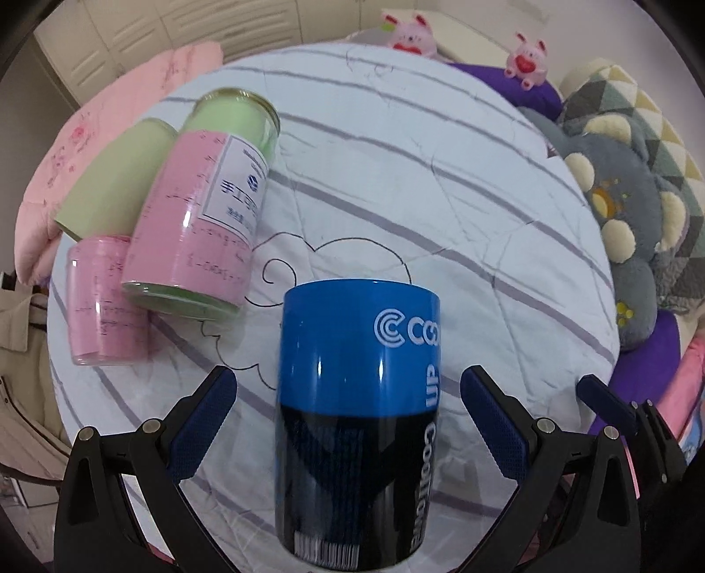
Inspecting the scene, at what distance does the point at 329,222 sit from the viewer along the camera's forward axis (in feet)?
0.531

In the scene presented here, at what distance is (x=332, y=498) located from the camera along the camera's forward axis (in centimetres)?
6.5

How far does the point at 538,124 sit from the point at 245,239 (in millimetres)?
705

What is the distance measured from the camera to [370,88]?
204 millimetres

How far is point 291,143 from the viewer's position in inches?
7.24

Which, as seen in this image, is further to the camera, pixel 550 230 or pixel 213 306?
pixel 550 230

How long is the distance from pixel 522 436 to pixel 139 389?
0.205 metres

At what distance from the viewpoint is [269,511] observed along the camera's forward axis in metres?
0.111

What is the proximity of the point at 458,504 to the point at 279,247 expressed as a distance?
18.6cm

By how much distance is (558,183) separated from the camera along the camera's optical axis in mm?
169

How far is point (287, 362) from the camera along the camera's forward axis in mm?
87

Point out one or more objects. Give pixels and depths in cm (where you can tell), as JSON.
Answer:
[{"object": "pink jar", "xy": [104, 304]}, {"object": "clear can", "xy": [198, 212]}, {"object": "blue-and-black cup", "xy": [359, 423], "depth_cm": 7.2}, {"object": "green tube", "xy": [117, 181]}]

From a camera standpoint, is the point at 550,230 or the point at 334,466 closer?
the point at 334,466

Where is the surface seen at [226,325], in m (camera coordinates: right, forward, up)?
(-0.069, 0.145, -0.020)

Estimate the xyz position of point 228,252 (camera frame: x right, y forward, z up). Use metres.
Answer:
(-0.053, 0.113, 0.017)

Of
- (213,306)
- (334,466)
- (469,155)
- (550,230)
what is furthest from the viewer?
(469,155)

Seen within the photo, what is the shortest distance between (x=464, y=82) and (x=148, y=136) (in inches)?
11.96

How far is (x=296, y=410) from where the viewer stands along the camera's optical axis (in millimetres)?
79
